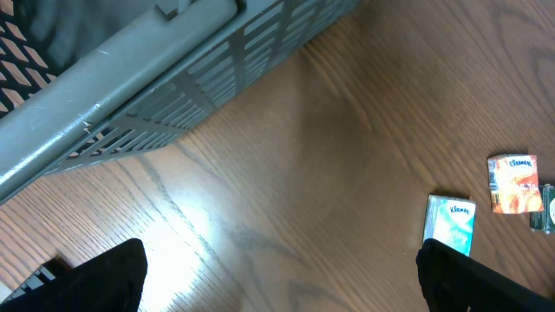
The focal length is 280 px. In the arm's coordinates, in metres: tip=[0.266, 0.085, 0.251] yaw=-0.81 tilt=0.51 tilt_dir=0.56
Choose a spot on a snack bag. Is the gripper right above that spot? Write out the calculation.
Snack bag: at (513, 168)
Going straight down, the gripper lands at: (255, 192)
Gap right in the image ≈ 0.326 m
Gap up in the image ≈ 0.033 m
Image right, in the arm's axes = (cos(yaw), sin(yaw)) = (cos(-0.81), sin(-0.81)) = (0.689, -0.724)
Image up, in the arm's axes = (-sin(yaw), cos(yaw)) = (0.724, 0.689)
Move = gap right * image right + gap up * image up = 0.326 * (0.689, -0.724) + 0.033 * (0.724, 0.689) = (0.249, -0.213) m
Goal = tip + move = (0.266, 0.085) + (0.249, -0.213) = (0.515, -0.128) m
Length of the move = sqrt(0.249^2 + (-0.213)^2) = 0.328 m
Lined up (within 0.02 m)? 0.328 >= 0.02, so no
